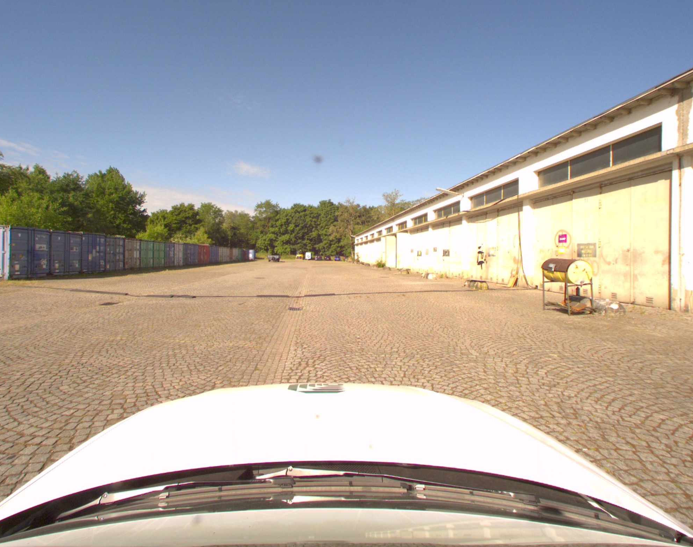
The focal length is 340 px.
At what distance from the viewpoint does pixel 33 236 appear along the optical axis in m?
15.6

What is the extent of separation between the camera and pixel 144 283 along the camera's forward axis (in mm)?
16553

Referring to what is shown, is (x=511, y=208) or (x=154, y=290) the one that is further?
(x=511, y=208)

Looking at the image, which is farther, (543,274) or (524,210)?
(524,210)

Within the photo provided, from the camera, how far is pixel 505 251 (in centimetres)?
1697

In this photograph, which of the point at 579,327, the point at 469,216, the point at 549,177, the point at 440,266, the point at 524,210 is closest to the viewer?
the point at 579,327

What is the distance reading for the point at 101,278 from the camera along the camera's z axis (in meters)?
17.9

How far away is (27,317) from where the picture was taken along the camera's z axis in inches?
303

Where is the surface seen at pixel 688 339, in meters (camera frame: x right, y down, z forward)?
(5.68, 1.07, 6.42)

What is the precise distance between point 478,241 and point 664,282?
33.2 feet

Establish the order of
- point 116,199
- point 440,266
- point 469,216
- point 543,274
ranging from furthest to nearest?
point 116,199, point 440,266, point 469,216, point 543,274

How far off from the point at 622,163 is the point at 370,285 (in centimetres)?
1003

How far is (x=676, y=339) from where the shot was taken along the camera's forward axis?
640 centimetres

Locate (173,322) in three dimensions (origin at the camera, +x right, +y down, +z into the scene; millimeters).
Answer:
(-3904, 1097, 7305)

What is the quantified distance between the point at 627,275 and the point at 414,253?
68.4ft

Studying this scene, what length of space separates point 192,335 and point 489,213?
647 inches

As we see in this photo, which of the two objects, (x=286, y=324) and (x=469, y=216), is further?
(x=469, y=216)

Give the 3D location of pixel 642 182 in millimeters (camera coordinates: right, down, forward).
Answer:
(8101, -2520, 10194)

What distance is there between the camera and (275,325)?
7556 mm

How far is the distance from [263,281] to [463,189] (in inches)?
516

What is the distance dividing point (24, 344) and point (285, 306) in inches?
259

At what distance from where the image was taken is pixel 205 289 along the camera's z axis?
14370mm

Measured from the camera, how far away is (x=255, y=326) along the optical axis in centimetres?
734
